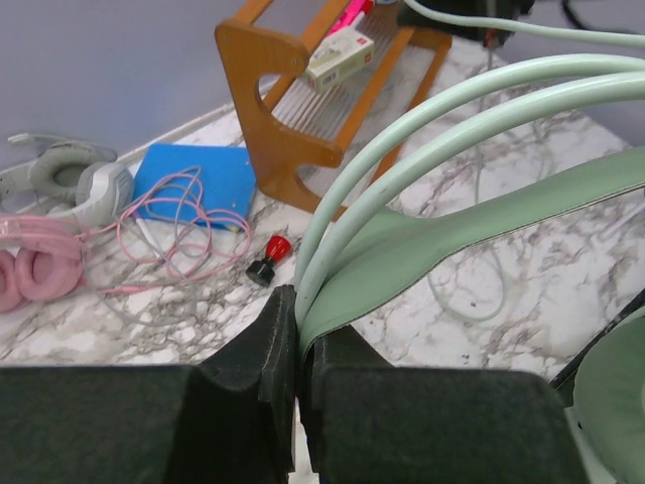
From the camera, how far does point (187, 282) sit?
1.994ft

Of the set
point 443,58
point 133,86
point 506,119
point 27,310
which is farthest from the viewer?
point 443,58

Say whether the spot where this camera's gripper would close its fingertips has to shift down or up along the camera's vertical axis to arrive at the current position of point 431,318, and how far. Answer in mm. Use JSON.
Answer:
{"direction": "down", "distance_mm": 85}

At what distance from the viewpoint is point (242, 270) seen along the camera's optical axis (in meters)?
0.615

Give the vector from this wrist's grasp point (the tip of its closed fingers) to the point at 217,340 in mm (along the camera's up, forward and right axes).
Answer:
(-115, 416, -149)

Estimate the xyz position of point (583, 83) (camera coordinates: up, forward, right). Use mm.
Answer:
(34, 80, 53)

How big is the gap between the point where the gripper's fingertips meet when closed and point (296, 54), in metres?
0.331

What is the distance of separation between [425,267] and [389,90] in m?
0.775

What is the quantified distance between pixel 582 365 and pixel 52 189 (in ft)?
2.446

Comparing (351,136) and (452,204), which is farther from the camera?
(452,204)

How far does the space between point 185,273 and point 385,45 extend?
48.1 cm

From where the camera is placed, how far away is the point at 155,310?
1.931 ft

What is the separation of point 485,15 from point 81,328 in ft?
2.066

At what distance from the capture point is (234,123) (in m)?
0.765

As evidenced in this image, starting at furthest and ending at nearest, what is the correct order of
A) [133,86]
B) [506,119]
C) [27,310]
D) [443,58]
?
[443,58] > [133,86] > [27,310] > [506,119]

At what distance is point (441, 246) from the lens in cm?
9.6

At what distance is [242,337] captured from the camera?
0.094 meters

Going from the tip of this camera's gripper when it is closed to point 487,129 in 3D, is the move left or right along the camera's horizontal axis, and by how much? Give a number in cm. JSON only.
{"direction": "right", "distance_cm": 4.1}

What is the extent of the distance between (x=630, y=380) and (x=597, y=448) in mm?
33

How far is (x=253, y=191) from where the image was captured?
2.171ft

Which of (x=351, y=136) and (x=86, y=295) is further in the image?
(x=86, y=295)

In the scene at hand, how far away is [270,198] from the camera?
0.678 metres

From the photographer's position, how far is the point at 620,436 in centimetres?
16.1

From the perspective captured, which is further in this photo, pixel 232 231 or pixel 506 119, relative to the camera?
pixel 232 231

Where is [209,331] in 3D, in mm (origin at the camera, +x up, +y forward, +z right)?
(-122, 572, -169)

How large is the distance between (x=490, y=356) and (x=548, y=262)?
7.30 inches

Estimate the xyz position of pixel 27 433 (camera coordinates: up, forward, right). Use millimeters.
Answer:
(-14, 30, -23)
